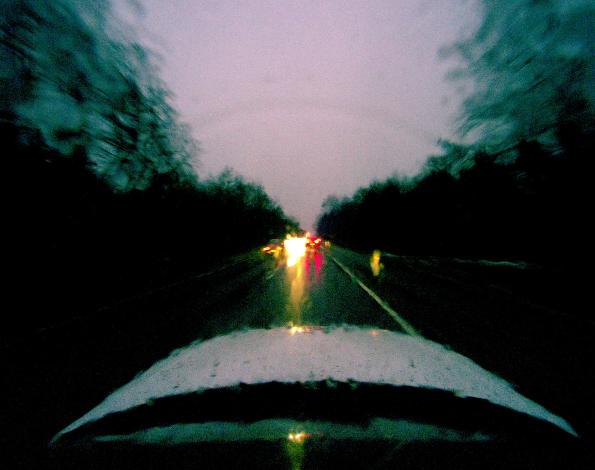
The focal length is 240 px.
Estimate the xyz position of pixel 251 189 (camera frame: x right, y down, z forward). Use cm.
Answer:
(-916, -901, 4869)

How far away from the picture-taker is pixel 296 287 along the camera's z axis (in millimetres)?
7534

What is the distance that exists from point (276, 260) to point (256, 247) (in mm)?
22984

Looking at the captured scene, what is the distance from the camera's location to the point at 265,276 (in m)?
9.38

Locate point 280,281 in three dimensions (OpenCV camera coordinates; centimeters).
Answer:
(-58, 160, 835)

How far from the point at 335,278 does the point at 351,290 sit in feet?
7.01

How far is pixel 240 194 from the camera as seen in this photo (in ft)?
152

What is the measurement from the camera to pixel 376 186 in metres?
30.0

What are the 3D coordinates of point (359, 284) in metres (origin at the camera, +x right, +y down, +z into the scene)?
(2.00, 1.60, 7.63)

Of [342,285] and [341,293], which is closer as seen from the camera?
[341,293]

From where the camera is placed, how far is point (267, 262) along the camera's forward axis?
2223 cm

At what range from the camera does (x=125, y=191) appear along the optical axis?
14.8 metres

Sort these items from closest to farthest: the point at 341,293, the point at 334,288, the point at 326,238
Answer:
the point at 341,293 < the point at 334,288 < the point at 326,238

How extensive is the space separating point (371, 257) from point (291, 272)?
136 inches

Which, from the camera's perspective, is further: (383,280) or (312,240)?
(312,240)

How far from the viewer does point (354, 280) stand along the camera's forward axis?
8.43m

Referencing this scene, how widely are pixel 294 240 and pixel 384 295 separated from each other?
46166 millimetres

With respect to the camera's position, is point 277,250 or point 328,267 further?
point 277,250

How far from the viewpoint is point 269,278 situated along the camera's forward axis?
31.3ft

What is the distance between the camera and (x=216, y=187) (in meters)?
42.1

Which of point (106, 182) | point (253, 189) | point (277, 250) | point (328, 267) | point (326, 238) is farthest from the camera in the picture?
point (253, 189)

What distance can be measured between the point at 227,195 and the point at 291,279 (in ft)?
107

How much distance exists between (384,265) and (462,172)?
937cm
